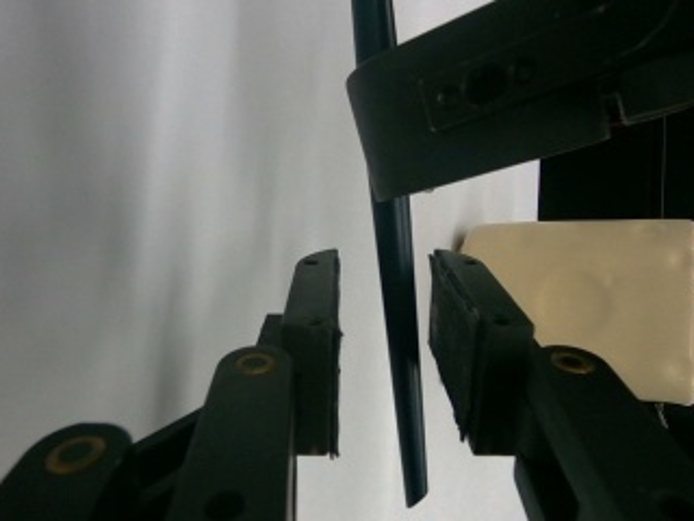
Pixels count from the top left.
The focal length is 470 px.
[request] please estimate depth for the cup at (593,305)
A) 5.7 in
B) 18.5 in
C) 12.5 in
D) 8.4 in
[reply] D
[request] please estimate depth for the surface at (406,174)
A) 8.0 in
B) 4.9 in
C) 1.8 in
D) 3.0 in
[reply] D
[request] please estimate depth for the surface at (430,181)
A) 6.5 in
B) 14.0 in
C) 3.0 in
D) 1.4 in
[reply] C
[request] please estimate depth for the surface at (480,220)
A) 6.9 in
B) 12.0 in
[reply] B
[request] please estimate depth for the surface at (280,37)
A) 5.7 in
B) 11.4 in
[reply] A
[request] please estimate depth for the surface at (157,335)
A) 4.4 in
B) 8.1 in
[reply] A
